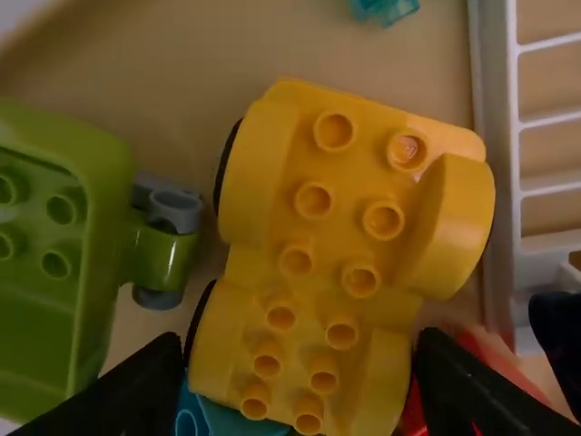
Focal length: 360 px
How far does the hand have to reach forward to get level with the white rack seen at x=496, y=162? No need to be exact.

19 mm

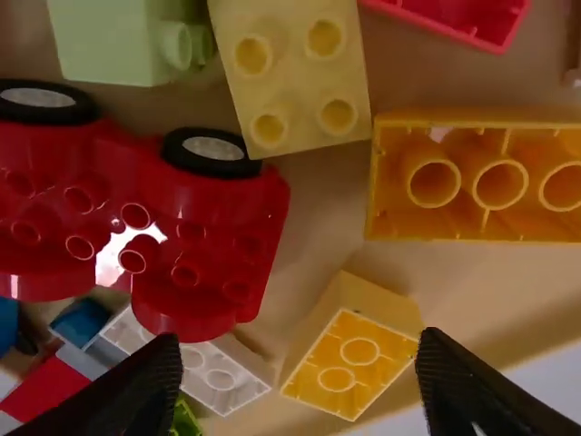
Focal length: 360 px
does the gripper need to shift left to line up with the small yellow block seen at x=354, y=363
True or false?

false

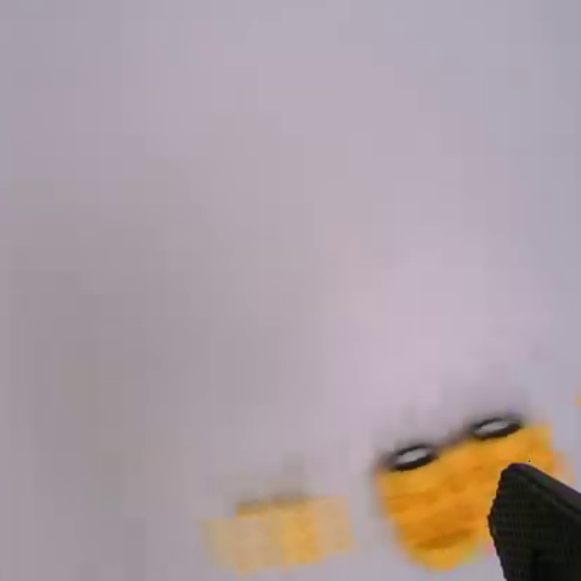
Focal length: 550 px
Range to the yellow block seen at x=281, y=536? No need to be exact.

326 mm

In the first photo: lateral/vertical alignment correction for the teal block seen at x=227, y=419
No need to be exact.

left 19 mm; down 15 mm

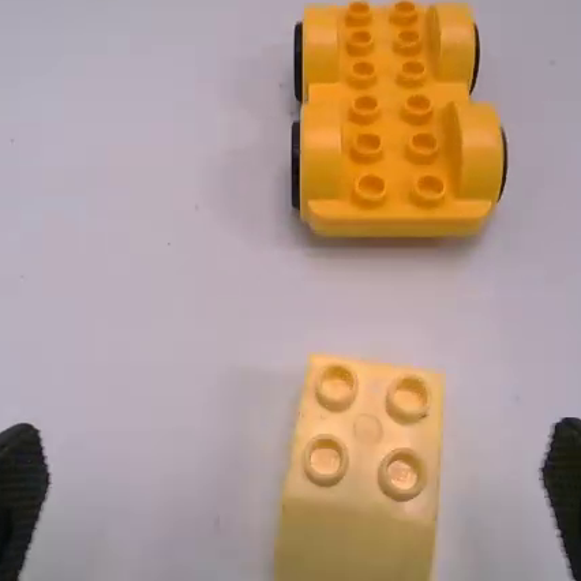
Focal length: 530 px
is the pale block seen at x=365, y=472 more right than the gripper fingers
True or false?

true

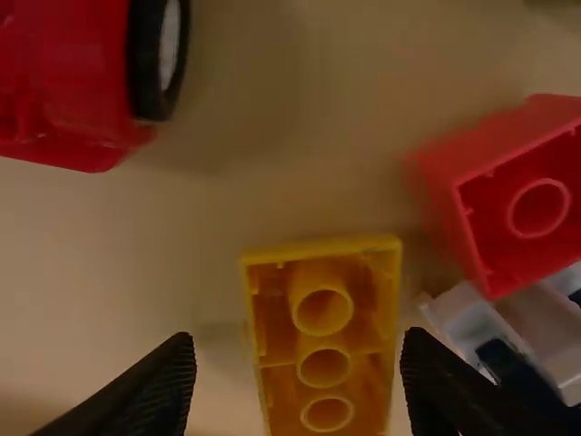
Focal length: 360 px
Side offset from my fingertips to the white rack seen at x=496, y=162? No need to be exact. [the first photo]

right 51 mm

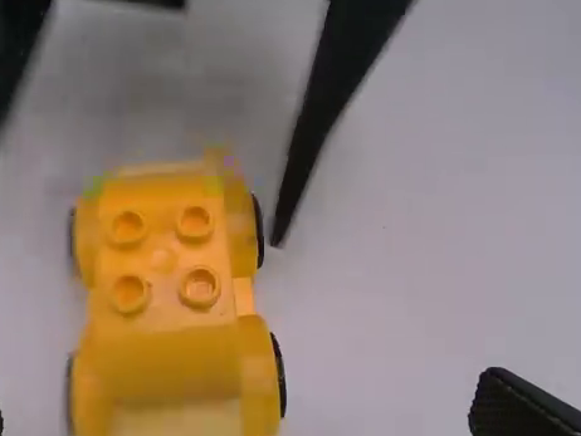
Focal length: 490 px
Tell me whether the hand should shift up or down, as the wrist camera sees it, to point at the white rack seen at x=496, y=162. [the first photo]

up

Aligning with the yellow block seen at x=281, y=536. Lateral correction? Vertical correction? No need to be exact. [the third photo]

right 33 mm; down 198 mm

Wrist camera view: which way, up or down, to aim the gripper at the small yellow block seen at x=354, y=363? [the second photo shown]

down

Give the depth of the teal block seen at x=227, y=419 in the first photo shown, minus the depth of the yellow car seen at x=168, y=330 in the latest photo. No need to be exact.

-26 mm

